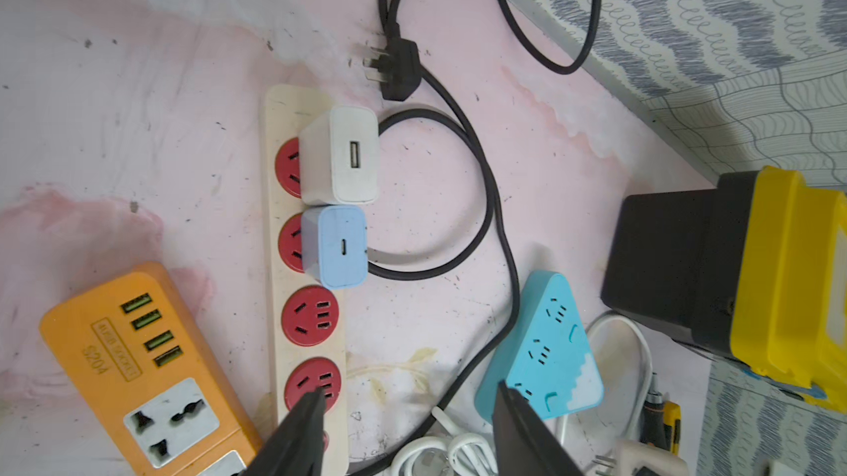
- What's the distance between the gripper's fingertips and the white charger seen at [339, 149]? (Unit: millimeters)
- 111 mm from the fingertips.
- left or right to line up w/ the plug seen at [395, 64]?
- From what I can see, left.
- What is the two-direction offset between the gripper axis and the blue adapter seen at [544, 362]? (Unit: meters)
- To center the blue adapter seen at [544, 362] on the tool axis, the gripper moves 0.126 m to the right and 0.165 m down.
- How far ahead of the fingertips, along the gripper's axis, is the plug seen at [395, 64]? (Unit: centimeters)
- 19.6 cm forward.
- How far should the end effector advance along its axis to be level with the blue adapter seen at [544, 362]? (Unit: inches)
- Around 6.4 in to go.
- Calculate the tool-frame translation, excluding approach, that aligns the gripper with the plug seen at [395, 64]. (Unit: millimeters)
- The in-plane displacement from the gripper axis to the plug seen at [395, 64] amounts to 11 mm to the left and 74 mm up.
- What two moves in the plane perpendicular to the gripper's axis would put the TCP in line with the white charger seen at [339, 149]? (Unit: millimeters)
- Go 34 mm to the left and 45 mm up.
